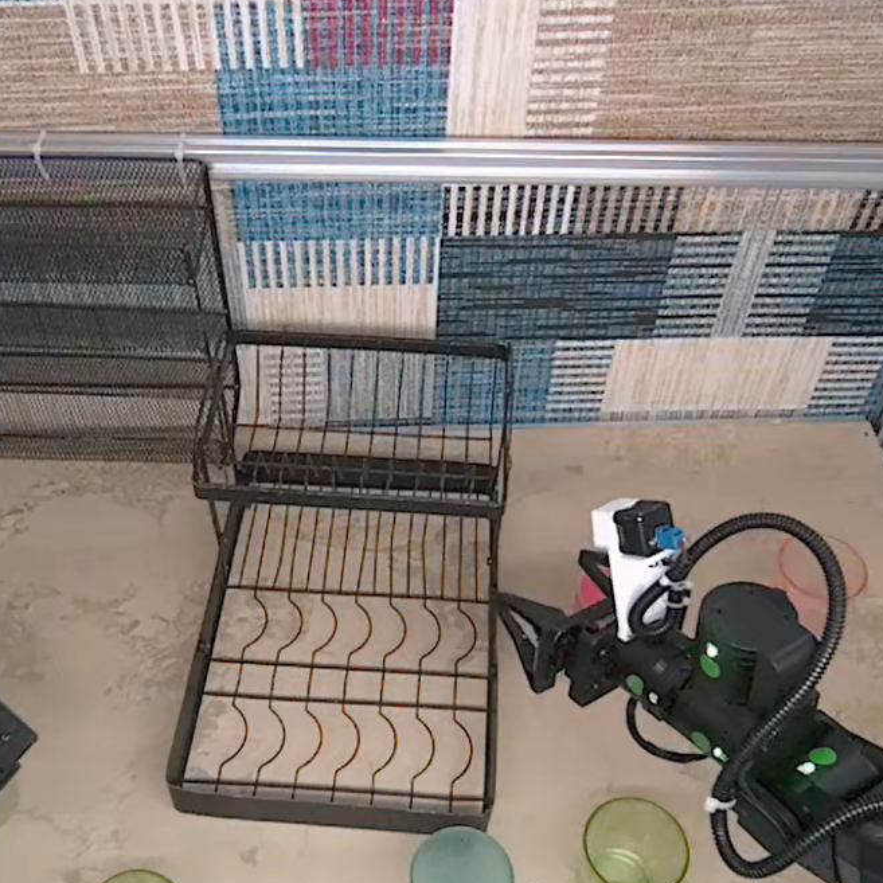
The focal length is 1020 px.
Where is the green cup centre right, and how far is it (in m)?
(636, 850), 0.897 m
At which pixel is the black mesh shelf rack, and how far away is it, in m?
(31, 305), 1.128 m
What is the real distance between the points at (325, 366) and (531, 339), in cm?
24.1
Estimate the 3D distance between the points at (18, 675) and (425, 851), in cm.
47.0
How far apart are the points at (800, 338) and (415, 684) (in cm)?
62.3
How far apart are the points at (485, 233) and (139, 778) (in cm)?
65.6
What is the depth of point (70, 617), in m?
1.07
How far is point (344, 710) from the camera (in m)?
0.97
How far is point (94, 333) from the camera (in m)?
1.16
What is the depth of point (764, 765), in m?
0.61
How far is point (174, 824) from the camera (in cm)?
90.9
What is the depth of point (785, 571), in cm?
99.5
